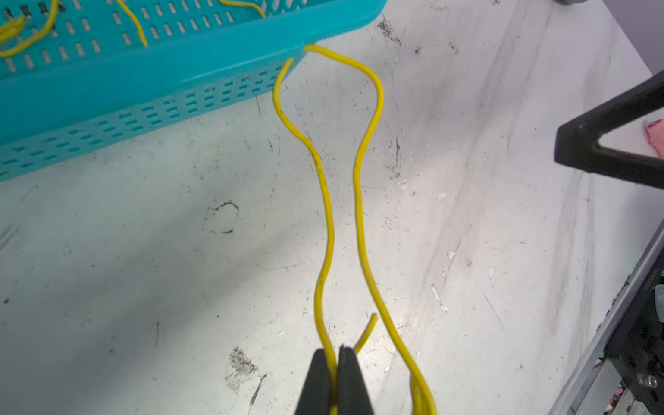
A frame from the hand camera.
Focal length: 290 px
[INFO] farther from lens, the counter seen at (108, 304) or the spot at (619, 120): The counter seen at (108, 304)
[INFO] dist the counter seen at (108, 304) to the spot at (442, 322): 22.1 centimeters
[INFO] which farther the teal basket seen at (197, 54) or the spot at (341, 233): The spot at (341, 233)
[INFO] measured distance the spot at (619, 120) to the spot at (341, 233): 15.6 centimeters
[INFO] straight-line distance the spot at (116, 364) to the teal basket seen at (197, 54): 16.2 centimeters
